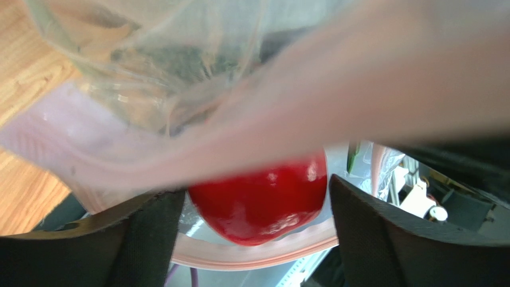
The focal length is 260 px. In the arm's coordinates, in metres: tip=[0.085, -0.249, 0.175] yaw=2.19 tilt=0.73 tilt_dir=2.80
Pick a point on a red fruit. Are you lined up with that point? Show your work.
Red fruit: at (260, 200)
Spot straight below the gripper: (257, 178)
Offset right in the image ≈ -0.015 m
Offset up in the image ≈ 0.007 m (measured parallel to the ground, though from here the point appears below the landing spot)
Image right, in the arm's axes = (cos(yaw), sin(yaw)) = (cos(2.19), sin(2.19)) = (-0.580, 0.814)
Image up, in the arm's axes = (-sin(yaw), cos(yaw)) = (-0.814, -0.580)
Move = offset right * image right + offset up * image up = -0.015 * (-0.580, 0.814) + 0.007 * (-0.814, -0.580) = (0.003, -0.016) m
Target = tip + move = (0.085, -0.249) + (0.003, -0.016) = (0.088, -0.265) m
Length of the move = sqrt(0.003^2 + (-0.016)^2) = 0.016 m
Lined up (within 0.02 m)? 0.016 < 0.02, so yes
